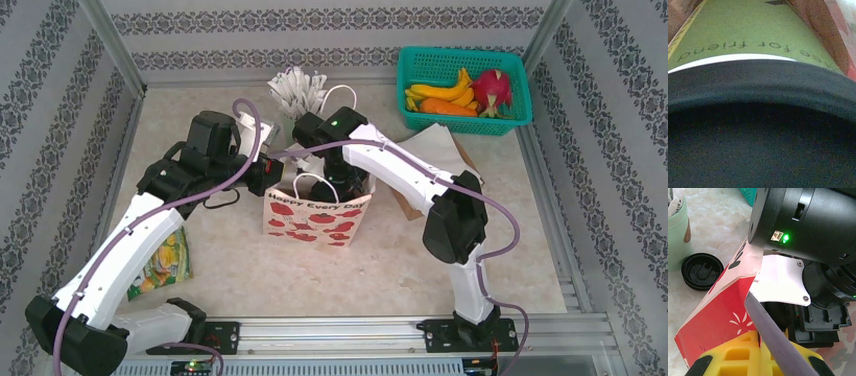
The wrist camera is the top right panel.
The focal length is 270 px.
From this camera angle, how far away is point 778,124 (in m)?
0.064

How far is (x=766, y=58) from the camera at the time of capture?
74 millimetres

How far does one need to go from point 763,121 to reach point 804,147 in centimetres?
1.1

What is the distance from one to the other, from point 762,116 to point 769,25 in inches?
1.74

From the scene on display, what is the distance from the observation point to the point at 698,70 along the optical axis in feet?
0.211

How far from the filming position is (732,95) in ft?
0.194

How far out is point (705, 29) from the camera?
98 mm

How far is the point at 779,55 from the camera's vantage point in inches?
3.05

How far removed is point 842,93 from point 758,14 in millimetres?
58

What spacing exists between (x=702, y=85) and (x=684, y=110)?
10mm

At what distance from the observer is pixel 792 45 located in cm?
8.7

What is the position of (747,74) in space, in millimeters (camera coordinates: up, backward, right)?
(4, -61, -3)

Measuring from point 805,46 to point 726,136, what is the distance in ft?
0.149

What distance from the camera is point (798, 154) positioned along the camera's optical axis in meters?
0.061

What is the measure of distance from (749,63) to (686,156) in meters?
0.026

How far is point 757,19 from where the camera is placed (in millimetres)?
101

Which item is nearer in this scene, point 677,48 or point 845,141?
point 845,141

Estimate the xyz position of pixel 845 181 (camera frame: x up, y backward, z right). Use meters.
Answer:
(-0.020, -0.063, 0.019)

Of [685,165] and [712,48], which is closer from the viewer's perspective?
[685,165]

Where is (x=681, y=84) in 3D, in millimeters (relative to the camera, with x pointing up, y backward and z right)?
(2, -61, -19)

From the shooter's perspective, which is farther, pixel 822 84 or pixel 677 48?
pixel 677 48
